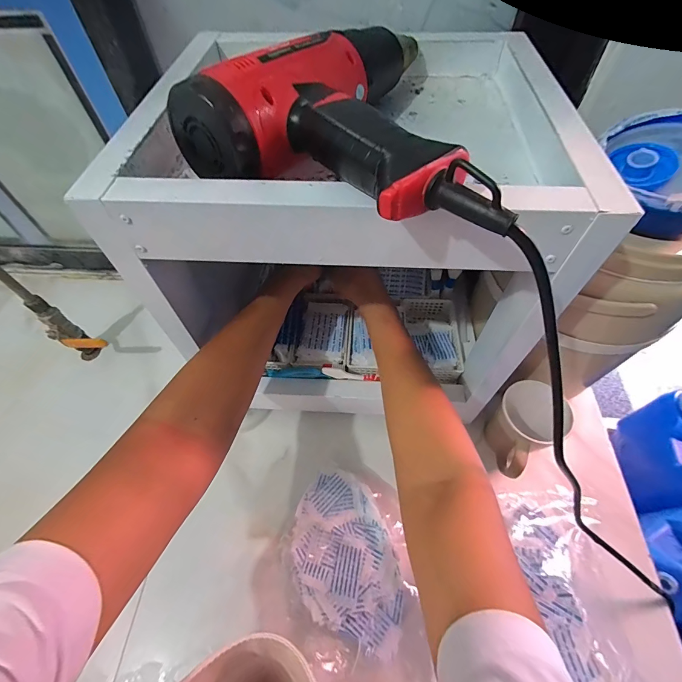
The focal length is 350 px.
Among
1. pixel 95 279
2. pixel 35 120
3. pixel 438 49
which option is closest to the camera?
pixel 438 49

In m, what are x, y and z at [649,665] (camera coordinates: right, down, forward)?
(0.323, 0.341, 0.364)

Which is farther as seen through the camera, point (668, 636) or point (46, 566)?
point (668, 636)

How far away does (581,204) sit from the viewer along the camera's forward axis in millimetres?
209

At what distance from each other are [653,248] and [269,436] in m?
0.477

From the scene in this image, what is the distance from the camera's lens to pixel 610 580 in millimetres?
392

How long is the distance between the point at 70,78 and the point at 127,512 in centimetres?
51.3

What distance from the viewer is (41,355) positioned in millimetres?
564

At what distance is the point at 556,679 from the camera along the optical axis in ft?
0.536

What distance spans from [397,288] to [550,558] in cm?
38.4

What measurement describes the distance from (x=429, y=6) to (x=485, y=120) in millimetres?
172

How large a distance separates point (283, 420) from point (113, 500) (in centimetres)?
30.3

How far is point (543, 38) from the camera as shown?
367 millimetres

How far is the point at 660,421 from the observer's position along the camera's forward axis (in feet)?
3.467

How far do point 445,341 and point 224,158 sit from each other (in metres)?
0.357

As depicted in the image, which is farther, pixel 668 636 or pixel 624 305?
pixel 668 636

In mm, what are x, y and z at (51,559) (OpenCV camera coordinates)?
(-150, 113, 180)

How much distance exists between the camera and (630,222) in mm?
209

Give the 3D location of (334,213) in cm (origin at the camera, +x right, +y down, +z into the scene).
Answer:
(-0.4, -8.2, 22.4)

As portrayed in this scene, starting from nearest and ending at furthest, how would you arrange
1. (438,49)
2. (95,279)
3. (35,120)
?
(438,49), (35,120), (95,279)

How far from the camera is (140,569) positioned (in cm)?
22.4

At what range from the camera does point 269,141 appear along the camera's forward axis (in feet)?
0.761

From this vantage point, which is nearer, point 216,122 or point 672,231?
point 216,122
